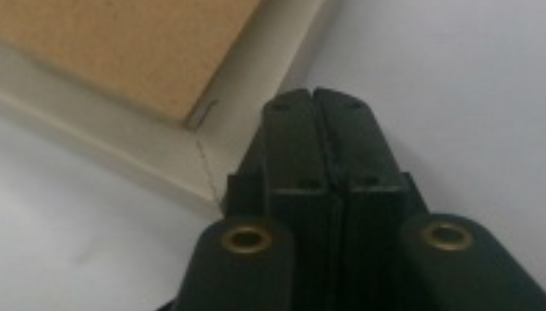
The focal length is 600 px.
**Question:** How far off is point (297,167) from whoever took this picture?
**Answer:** About 8.0 centimeters.

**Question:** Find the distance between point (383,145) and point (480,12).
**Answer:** I'd say 5.6 centimeters.

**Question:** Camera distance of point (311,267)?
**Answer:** The camera is 7.8 centimeters from point (311,267).

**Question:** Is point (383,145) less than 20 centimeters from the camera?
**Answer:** yes

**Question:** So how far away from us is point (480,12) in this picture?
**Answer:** It's 12.5 centimeters away.

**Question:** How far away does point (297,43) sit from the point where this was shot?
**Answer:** Looks like 10.2 centimeters.

